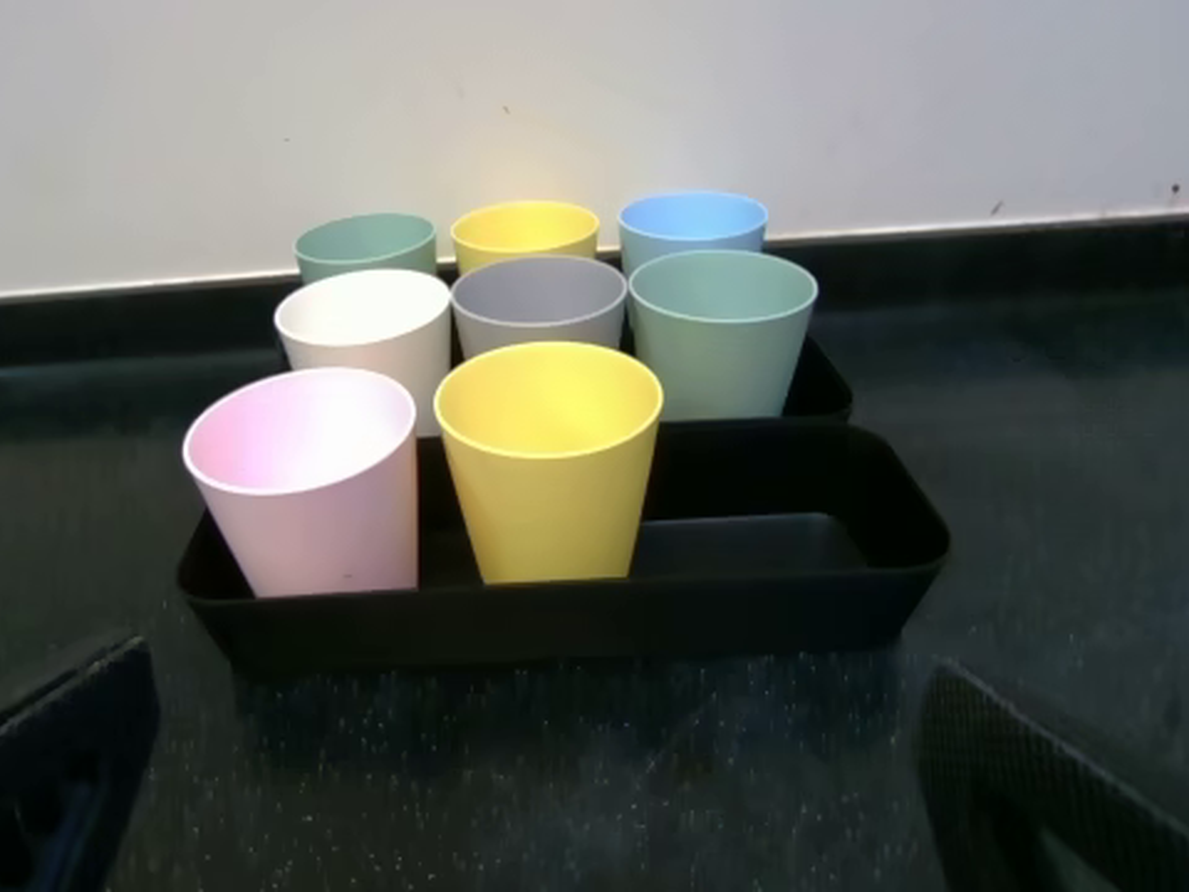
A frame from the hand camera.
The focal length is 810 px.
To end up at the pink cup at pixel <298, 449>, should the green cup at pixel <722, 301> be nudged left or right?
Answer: left
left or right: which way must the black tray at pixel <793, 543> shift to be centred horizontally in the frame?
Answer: left
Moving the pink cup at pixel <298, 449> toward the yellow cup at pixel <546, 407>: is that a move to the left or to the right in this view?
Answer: right
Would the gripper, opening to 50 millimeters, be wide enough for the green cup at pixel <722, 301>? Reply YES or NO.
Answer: NO
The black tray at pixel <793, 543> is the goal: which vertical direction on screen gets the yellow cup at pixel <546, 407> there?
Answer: down
